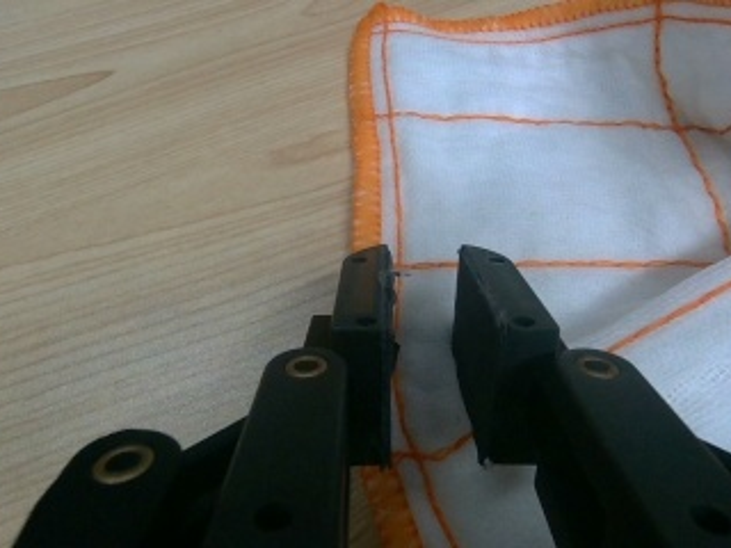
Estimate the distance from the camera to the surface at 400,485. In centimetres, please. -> 8.5
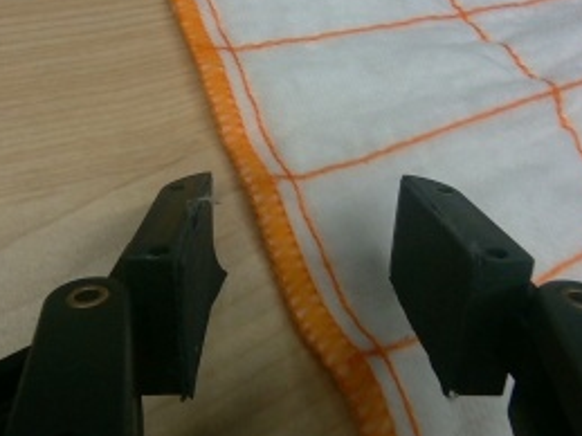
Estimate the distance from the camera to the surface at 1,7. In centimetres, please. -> 13.5
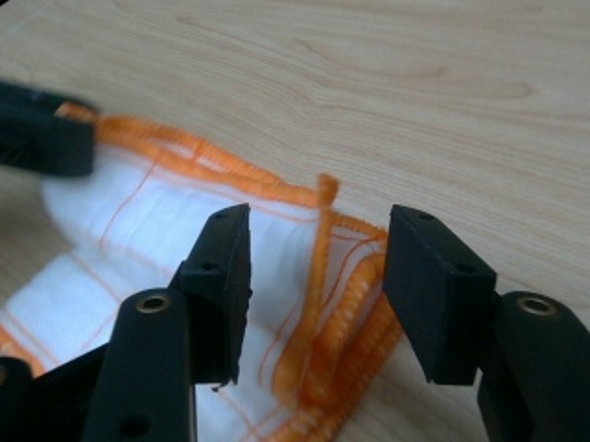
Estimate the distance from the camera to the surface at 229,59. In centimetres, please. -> 26.2
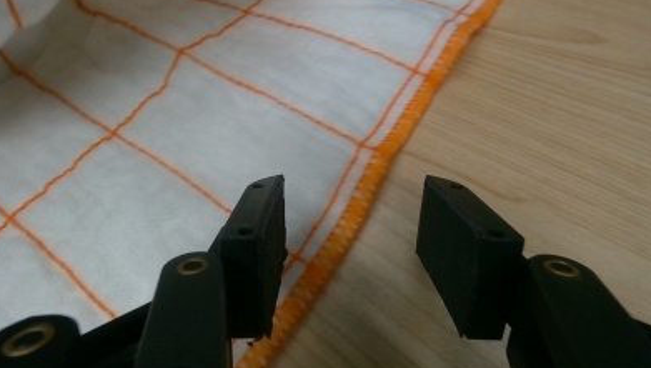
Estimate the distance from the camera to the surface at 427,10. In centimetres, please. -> 17.2
